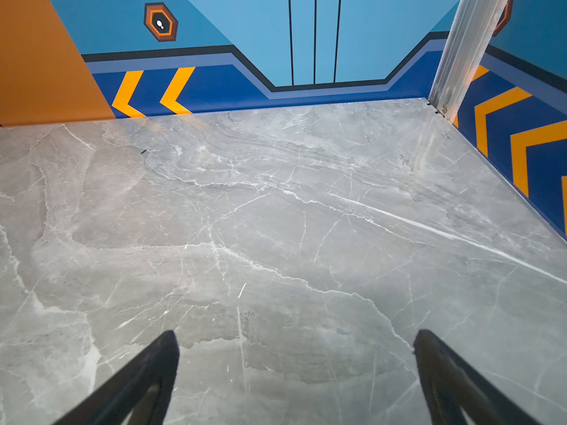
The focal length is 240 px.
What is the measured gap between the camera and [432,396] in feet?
0.268

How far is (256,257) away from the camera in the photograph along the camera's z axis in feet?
0.696

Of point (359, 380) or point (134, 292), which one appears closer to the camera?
point (359, 380)

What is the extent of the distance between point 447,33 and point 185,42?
0.412 metres

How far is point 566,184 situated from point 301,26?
386 mm

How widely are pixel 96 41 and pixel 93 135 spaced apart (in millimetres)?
131

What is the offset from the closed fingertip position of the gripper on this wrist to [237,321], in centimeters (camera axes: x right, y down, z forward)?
(-3.7, 2.7, 8.3)

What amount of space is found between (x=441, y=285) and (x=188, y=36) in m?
0.440

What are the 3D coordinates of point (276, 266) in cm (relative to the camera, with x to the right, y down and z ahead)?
(-0.5, 4.3, 20.5)

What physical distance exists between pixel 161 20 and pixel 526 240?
50.4 cm

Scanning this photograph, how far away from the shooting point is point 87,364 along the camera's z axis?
170 mm

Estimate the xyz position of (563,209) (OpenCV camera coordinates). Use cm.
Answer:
(31.5, -0.3, 25.1)

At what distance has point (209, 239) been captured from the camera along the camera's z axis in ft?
0.751

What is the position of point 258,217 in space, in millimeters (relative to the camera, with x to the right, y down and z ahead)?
(-25, 5, 242)

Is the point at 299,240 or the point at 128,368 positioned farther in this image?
the point at 299,240

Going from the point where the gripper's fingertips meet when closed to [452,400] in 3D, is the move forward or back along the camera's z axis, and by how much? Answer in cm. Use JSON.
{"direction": "back", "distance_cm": 2.0}

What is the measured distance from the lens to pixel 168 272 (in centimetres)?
21.0

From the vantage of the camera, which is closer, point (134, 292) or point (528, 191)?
point (134, 292)

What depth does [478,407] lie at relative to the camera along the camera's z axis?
0.061m

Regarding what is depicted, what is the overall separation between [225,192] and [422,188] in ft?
0.710

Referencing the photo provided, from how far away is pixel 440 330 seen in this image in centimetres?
16.3

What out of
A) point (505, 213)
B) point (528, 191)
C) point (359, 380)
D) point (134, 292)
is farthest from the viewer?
point (528, 191)

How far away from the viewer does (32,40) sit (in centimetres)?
36.2

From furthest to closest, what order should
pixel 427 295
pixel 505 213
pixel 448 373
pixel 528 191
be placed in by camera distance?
pixel 528 191, pixel 505 213, pixel 427 295, pixel 448 373

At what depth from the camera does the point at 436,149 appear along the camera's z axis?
0.959 feet

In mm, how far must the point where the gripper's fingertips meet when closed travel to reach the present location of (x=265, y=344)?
83

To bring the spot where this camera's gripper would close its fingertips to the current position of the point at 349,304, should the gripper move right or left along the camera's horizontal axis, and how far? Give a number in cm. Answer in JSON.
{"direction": "right", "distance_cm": 4.6}
